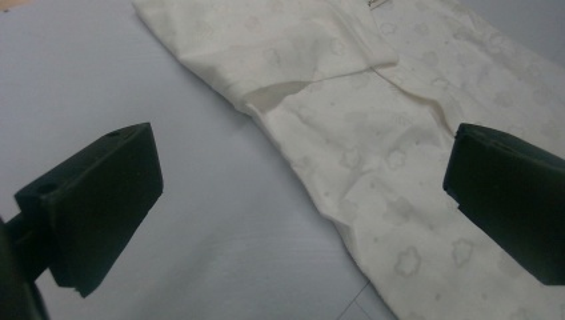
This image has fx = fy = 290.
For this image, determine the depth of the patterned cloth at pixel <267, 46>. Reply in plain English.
Close to 19.8 centimetres.
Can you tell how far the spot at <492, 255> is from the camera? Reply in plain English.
I'd estimate 16.9 centimetres.
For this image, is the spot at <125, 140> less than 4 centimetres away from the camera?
no
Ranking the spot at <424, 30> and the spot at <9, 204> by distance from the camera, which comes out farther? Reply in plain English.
the spot at <424, 30>
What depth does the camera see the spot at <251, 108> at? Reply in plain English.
Estimated at 18.0 centimetres.
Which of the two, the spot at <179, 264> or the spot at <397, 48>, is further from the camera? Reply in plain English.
It would be the spot at <397, 48>.
